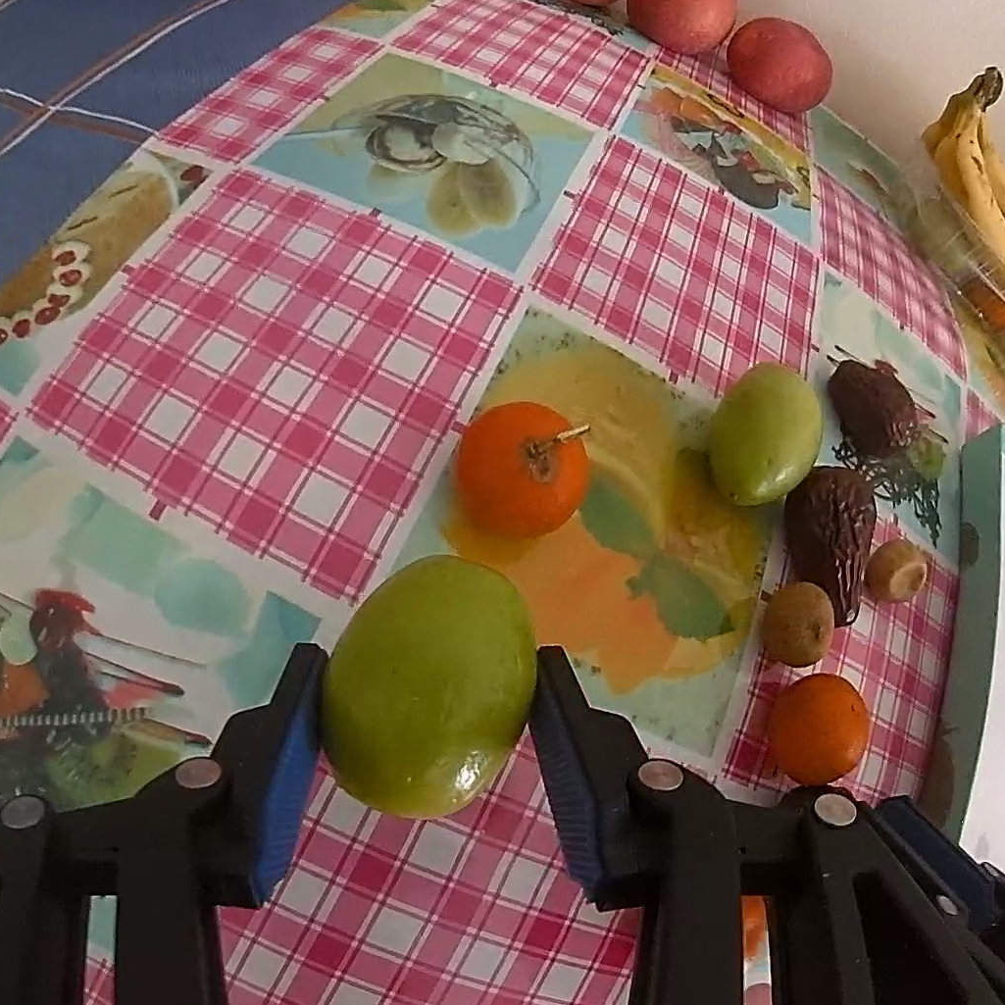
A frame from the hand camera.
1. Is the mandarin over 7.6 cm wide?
Nope
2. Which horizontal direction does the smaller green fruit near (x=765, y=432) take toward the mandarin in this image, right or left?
Left
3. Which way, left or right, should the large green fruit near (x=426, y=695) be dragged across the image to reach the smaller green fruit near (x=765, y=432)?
Right
